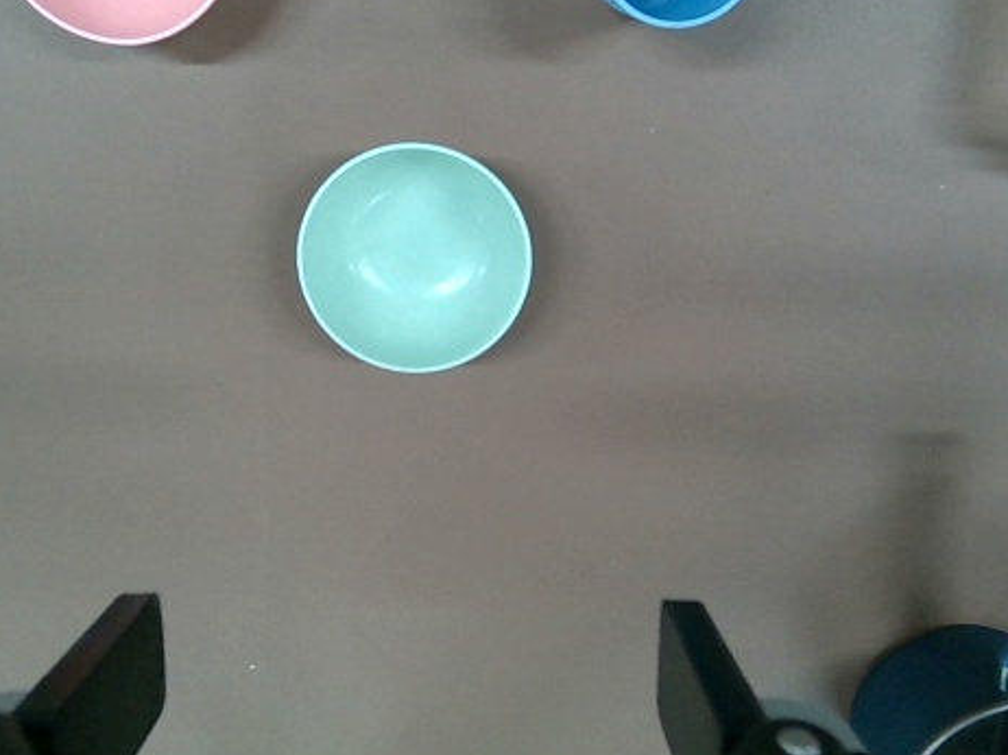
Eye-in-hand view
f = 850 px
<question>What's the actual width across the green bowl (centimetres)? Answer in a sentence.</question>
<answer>I'd estimate 13.8 centimeters.</answer>
